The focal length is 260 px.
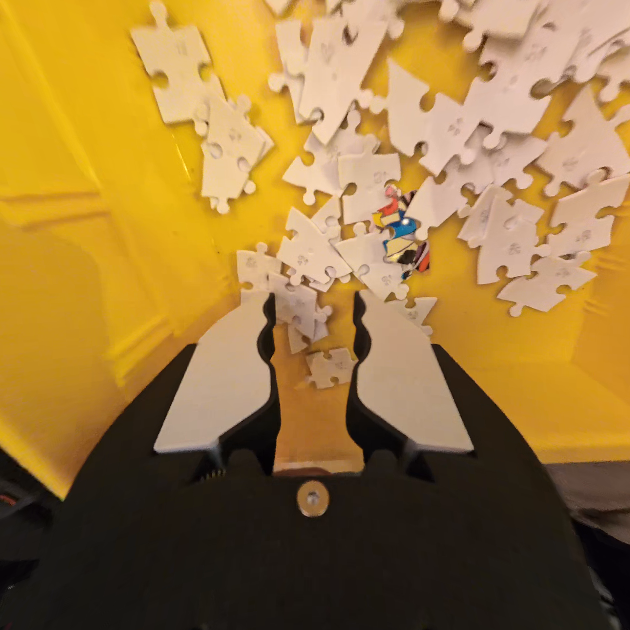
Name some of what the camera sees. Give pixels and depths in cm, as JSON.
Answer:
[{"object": "yellow bin", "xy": [102, 238], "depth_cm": 8.2}]

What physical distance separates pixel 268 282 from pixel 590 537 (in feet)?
1.59

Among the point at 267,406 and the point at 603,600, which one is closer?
the point at 267,406

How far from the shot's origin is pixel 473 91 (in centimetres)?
9.8

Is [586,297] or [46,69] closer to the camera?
[46,69]

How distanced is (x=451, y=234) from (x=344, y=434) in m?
0.12

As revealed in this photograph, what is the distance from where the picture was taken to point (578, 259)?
12.1 cm

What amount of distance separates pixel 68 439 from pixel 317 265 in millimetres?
107

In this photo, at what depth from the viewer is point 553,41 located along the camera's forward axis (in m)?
0.09

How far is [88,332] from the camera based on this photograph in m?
0.07

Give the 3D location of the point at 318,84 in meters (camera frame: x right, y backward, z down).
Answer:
(0.001, -0.100, -0.087)

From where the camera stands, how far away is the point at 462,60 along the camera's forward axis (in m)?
0.10

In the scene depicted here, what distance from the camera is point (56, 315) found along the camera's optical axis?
6.9cm

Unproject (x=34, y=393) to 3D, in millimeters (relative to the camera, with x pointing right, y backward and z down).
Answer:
(-67, -63, 19)

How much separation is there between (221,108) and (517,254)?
143 mm

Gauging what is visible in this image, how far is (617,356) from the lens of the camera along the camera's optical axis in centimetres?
12.4

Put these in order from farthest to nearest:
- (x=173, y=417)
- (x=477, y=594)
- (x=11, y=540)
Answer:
(x=11, y=540) → (x=173, y=417) → (x=477, y=594)

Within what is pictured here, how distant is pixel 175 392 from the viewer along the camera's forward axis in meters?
0.07
